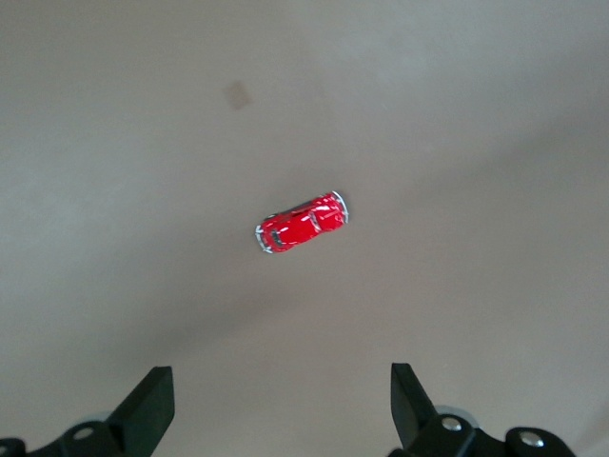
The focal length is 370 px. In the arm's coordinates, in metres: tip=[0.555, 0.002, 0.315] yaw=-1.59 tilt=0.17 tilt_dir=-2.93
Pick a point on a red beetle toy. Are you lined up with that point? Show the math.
Red beetle toy: at (284, 230)
Where the gripper would land: (288, 222)
Gap right in the image ≈ -0.006 m
Gap up in the image ≈ -0.010 m
Image right, in the arm's axes = (cos(yaw), sin(yaw)) = (cos(-1.59), sin(-1.59)) = (-0.019, -1.000)
Image up, in the arm's axes = (-sin(yaw), cos(yaw)) = (1.000, -0.019)
Move = gap right * image right + gap up * image up = -0.006 * (-0.019, -1.000) + (-0.010) * (1.000, -0.019) = (-0.010, 0.006) m
Goal = tip + move = (0.555, 0.002) + (-0.010, 0.006) = (0.545, 0.008) m
Distance to move = sqrt((-0.010)^2 + 0.006^2) = 0.012 m
Lined up (within 0.02 m)? 0.012 < 0.02, so yes
